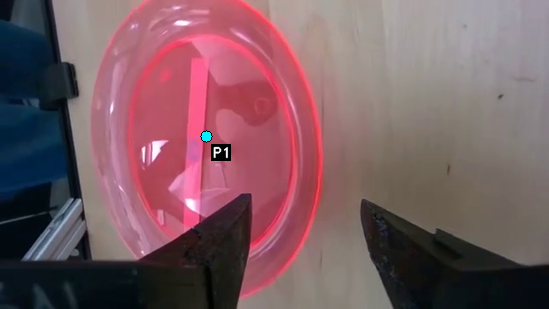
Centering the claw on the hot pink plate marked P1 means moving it 0.05 metres to the left and 0.01 metres up.
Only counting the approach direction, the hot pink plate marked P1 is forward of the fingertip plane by 0.05 metres.
